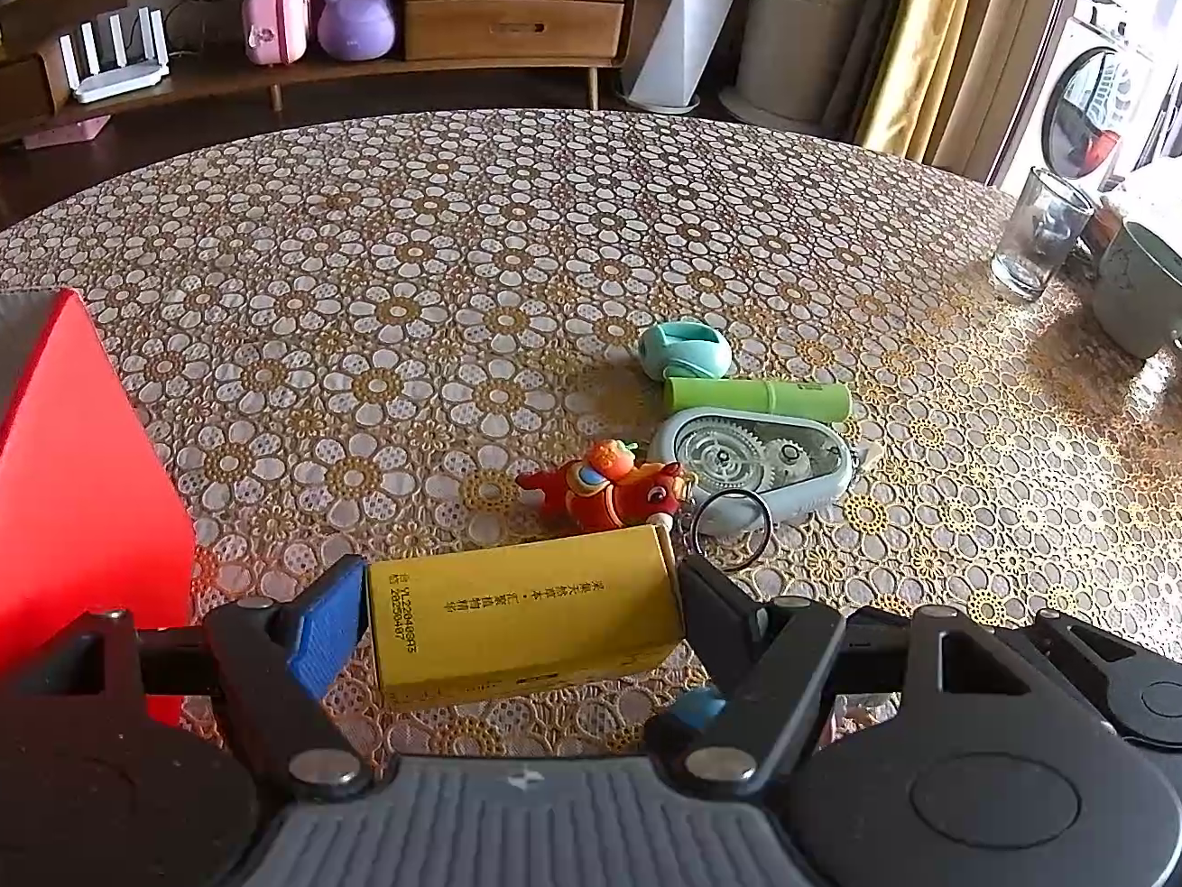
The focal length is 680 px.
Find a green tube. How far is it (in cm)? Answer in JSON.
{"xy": [757, 401], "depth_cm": 25.2}
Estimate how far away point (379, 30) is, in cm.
127.2
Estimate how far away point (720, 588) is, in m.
0.125
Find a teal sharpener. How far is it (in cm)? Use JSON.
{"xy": [685, 351], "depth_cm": 25.9}
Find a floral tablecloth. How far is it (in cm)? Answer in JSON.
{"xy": [441, 256], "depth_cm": 32.3}
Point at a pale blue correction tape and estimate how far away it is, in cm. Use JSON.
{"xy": [752, 468], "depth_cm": 23.2}
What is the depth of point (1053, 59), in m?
1.132
